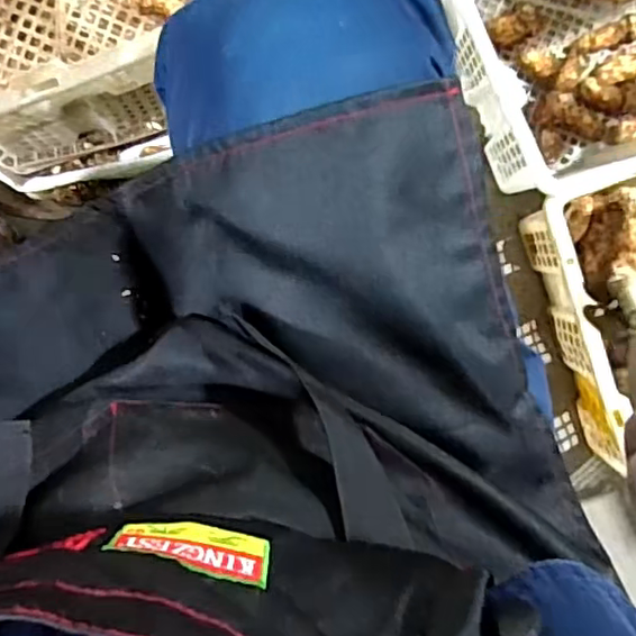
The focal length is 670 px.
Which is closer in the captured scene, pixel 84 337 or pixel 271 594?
pixel 271 594

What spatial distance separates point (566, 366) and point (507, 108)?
35.1cm

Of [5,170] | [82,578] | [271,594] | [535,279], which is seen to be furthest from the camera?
[535,279]

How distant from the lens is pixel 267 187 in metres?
0.320

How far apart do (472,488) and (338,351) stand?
0.090 meters

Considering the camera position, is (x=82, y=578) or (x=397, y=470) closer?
(x=82, y=578)

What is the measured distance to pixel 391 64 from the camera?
312 millimetres

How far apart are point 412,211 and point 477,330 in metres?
0.070

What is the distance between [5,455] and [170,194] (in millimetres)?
165

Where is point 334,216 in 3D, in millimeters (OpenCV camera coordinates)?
(8, -49, 318)

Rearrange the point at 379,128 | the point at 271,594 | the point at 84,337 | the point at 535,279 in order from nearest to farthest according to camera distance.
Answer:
the point at 271,594
the point at 379,128
the point at 84,337
the point at 535,279

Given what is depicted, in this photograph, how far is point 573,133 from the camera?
82.9 centimetres

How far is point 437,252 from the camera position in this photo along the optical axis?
330 mm

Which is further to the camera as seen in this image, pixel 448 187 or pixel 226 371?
pixel 226 371

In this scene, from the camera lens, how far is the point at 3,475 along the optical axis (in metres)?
0.320

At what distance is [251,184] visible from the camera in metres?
0.323

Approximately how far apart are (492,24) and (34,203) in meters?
0.615

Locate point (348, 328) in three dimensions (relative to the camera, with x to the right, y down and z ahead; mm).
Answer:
(15, 5, 338)

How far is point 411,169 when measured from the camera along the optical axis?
0.319 metres

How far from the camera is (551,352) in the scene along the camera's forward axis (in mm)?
867

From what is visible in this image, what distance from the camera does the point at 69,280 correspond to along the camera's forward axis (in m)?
0.439

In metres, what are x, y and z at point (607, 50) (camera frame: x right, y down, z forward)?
(0.361, -0.337, 0.843)

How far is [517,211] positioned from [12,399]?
0.652m
